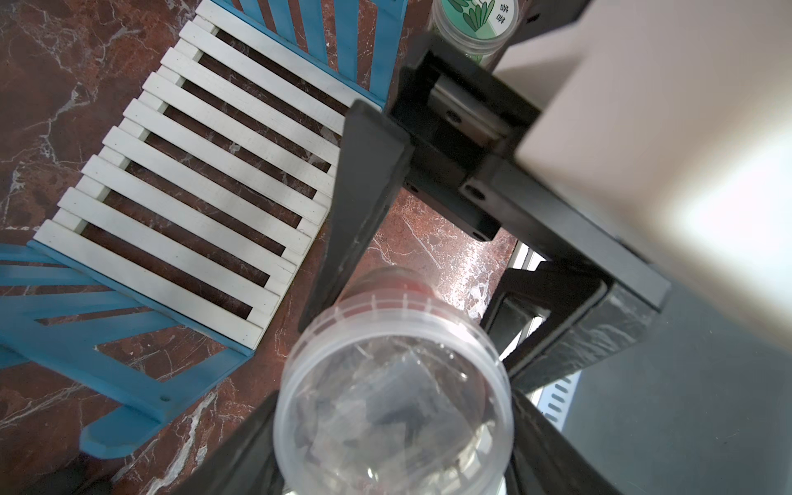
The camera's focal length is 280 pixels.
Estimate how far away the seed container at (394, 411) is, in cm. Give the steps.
Physical size ≈ 6.1 cm
Edges: (281, 380), (508, 380)
Apparent size = 508 − 281 = 227 px
Distance = focal length × physical size / apparent size = 280 × 6.1 / 227 = 7.5 cm
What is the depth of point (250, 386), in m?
0.28
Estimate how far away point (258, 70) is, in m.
0.29
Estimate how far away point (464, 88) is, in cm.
8.7
